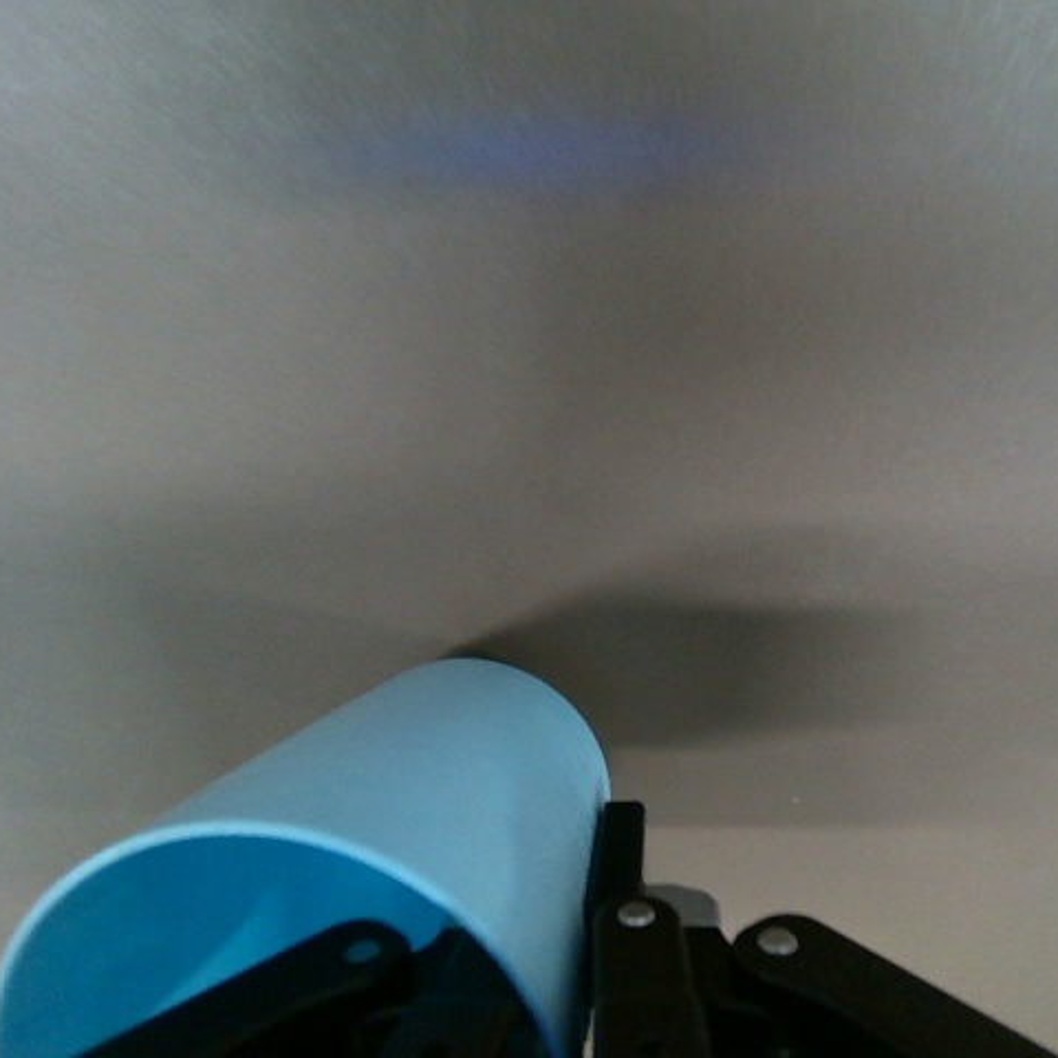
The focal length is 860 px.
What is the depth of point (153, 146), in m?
0.131
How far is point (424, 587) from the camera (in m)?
0.172
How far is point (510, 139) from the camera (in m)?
0.125
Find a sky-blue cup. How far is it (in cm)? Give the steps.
Location: (439, 803)
Endpoints: (91, 858), (589, 858)
Size in the image = 589 − 91 = 498 px
True size ≈ 7.1 cm
Distance = focal length × true size / size in the image = 860 × 7.1 / 498 = 12.3 cm
